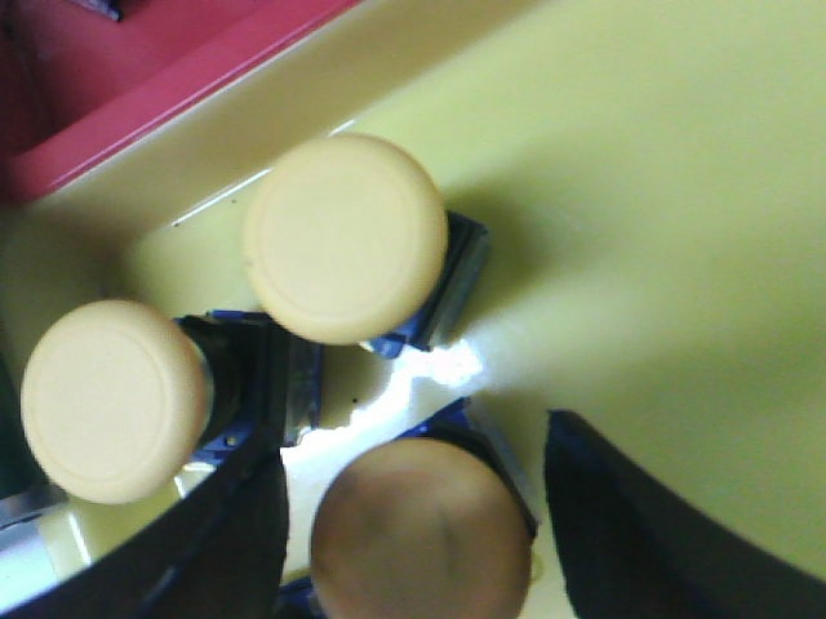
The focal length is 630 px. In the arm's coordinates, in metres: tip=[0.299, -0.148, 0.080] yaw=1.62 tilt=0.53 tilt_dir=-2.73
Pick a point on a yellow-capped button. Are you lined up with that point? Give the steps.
Yellow-capped button: at (345, 235)
Where the gripper would land: (425, 469)
Offset right in the picture ≈ -0.010 m
Offset up in the picture ≈ 0.042 m
Picture right, in the arm's axes = (cos(yaw), sin(yaw)) = (cos(1.62), sin(1.62)) = (-0.049, 0.999)
Picture up, in the arm's axes = (-sin(yaw), cos(yaw)) = (-0.999, -0.049)
Move = offset right × picture right + offset up × picture up = -0.010 × (-0.049, 0.999) + 0.042 × (-0.999, -0.049) = (-0.041, -0.012) m
New position = tip + move = (0.299, -0.148) + (-0.041, -0.012) = (0.258, -0.160) m
Distance to move = √((-0.041)² + (-0.012)²) = 0.043 m
Lined up (within 0.02 m)? 0.043 ≥ 0.02, so no
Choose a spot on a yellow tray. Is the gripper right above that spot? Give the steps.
Yellow tray: at (633, 145)
Where the gripper would land: (425, 469)
Offset right in the picture ≈ 0.048 m
Offset up in the picture ≈ 0.080 m
Picture right, in the arm's axes = (cos(yaw), sin(yaw)) = (cos(1.62), sin(1.62)) = (-0.049, 0.999)
Picture up, in the arm's axes = (-sin(yaw), cos(yaw)) = (-0.999, -0.049)
Move = offset right × picture right + offset up × picture up = 0.048 × (-0.049, 0.999) + 0.080 × (-0.999, -0.049) = (-0.082, 0.044) m
New position = tip + move = (0.299, -0.148) + (-0.082, 0.044) = (0.217, -0.104) m
Distance to move = √((-0.082)² + 0.044²) = 0.093 m
Lined up (within 0.02 m)? 0.093 ≥ 0.02, so no
